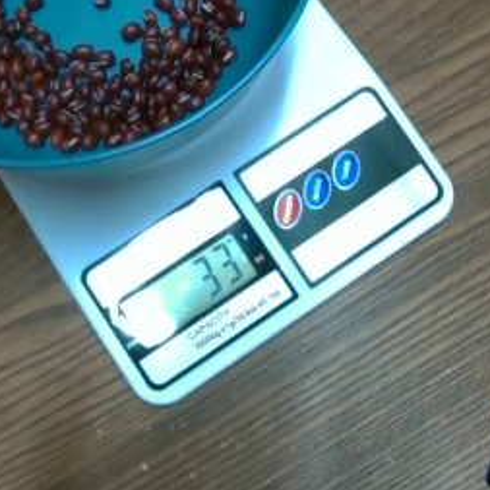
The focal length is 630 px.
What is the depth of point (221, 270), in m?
0.25
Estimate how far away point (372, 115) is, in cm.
25.7
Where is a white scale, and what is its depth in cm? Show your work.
Pixel: (208, 243)
Edges: (74, 295), (389, 93)
Apparent span = sqrt((389 - 74)**2 + (295 - 93)**2) = 374 px
Real span ~ 15.1 cm
Depth = focal length * real span / apparent span = 630 * 15.1 / 374 = 25.4 cm
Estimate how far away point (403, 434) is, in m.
0.25
